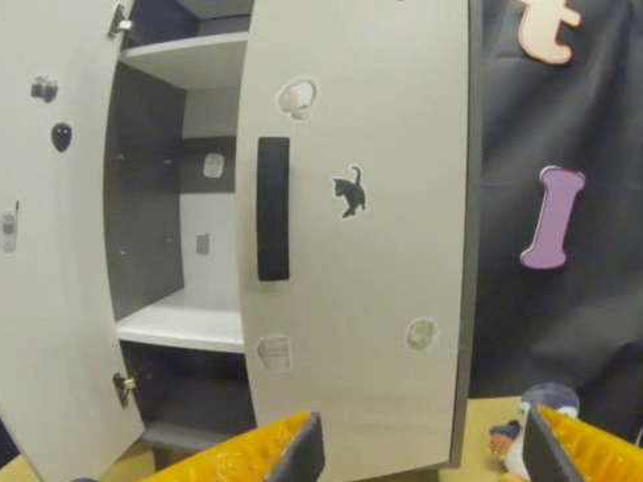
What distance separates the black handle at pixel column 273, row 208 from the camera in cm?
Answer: I'd say 42.5 cm.
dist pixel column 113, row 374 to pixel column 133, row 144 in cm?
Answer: I'd say 37.3 cm.
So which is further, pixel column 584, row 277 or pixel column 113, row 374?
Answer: Looks like pixel column 584, row 277.
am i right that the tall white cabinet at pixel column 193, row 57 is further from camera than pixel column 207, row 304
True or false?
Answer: False.
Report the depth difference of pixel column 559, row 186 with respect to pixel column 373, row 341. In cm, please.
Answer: It's 43.3 cm farther away.
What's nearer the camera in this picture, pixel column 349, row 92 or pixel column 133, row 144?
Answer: Pixel column 349, row 92 is in front.
